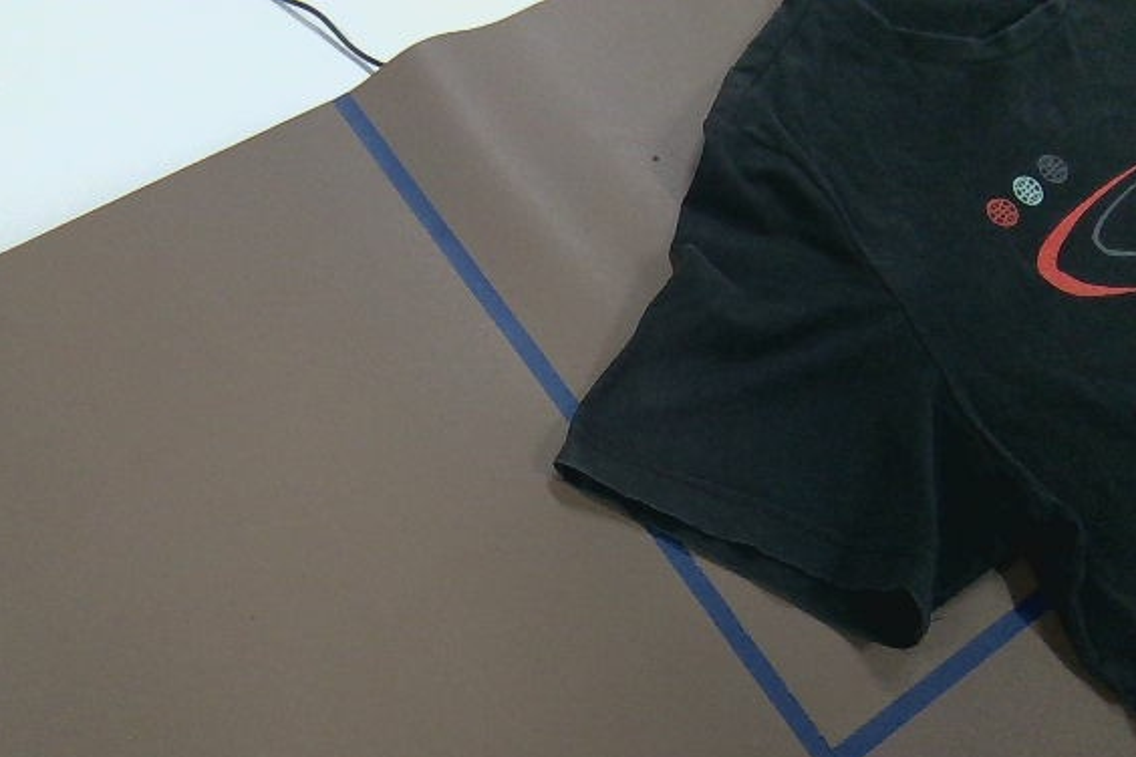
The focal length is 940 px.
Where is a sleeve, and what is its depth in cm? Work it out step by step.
Position in the image: (774, 421)
Edges: (652, 304), (1002, 491)
Size in the image = √((1002 - 652)² + (491 - 304)²) = 397 px
Physical size ≈ 18.3 cm
Depth = focal length × physical size / size in the image = 940 × 18.3 / 397 = 43.3 cm
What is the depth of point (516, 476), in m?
0.427
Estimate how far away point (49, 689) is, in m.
0.383
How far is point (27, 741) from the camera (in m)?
0.375
